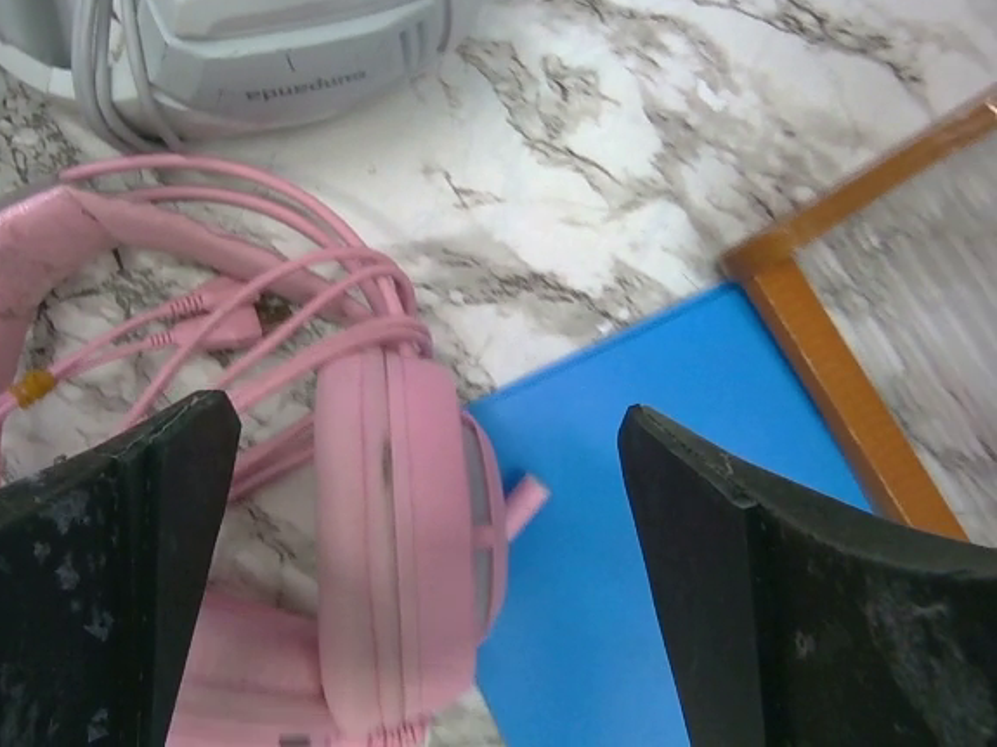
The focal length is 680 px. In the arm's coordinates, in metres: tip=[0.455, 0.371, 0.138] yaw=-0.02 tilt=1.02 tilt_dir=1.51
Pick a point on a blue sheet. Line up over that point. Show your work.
Blue sheet: pixel (574, 668)
Spot straight below the gripper: (419, 427)
Offset right in the picture ~ 0.057 m
Offset up in the picture ~ -0.088 m
Picture right, in the arm's axes = (cos(yaw), sin(yaw)) = (cos(-0.02), sin(-0.02)) = (1.000, -0.020)
Picture up, in the arm's axes = (-sin(yaw), cos(yaw)) = (0.020, 1.000)
Move = offset right * picture right + offset up * picture up = 0.057 * (1.000, -0.020) + (-0.088) * (0.020, 1.000) = (0.055, -0.089) m
New position = tip + move = (0.455, 0.371) + (0.055, -0.089) = (0.510, 0.282) m
Length of the move = sqrt(0.055**2 + (-0.089)**2) = 0.105 m
Lined up already (within 0.02 m)? 0.105 >= 0.02, so no
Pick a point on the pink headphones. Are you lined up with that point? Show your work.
Pink headphones: pixel (417, 520)
Spot straight below the gripper: (419, 427)
Offset right in the picture ~ -0.002 m
Offset up in the picture ~ -0.023 m
Picture right, in the arm's axes = (cos(yaw), sin(yaw)) = (cos(-0.02), sin(-0.02)) = (1.000, -0.020)
Picture up, in the arm's axes = (-sin(yaw), cos(yaw)) = (0.020, 1.000)
Move = offset right * picture right + offset up * picture up = -0.002 * (1.000, -0.020) + (-0.023) * (0.020, 1.000) = (-0.002, -0.023) m
New position = tip + move = (0.455, 0.371) + (-0.002, -0.023) = (0.453, 0.348) m
Length of the move = sqrt((-0.002)**2 + (-0.023)**2) = 0.023 m
Lined up (within 0.02 m)? 0.023 >= 0.02, so no
